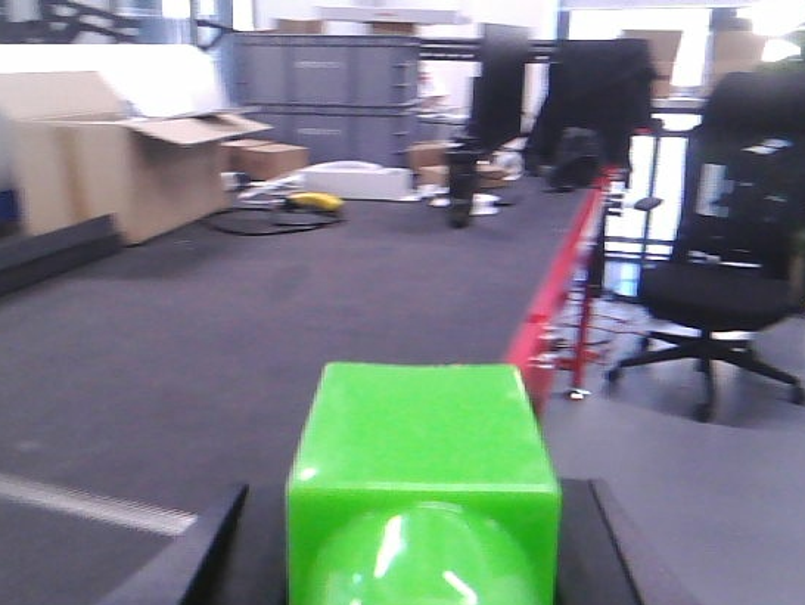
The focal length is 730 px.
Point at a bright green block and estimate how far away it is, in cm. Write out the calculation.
Position in the image: (423, 487)
Edges: (289, 535), (556, 535)
Size in the image = 556 - 289 = 267 px
Actual size ≈ 3.3 cm
Depth = focal length · actual size / size in the image = 730 · 3.3 / 267 = 9.0 cm
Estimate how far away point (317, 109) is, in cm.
237.1
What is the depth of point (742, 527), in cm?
182.0
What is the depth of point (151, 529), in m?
0.63
